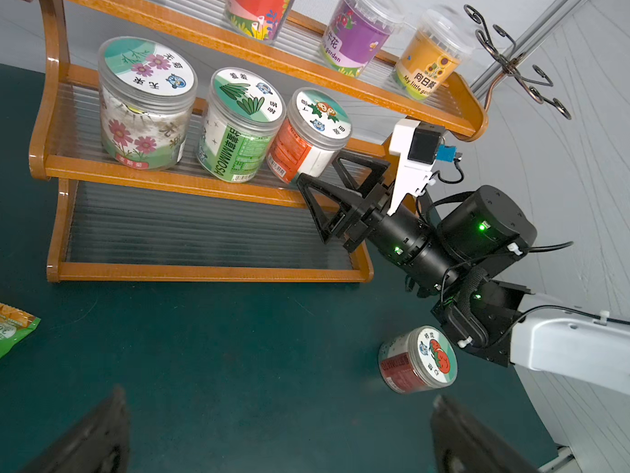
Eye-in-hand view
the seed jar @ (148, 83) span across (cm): 8.0
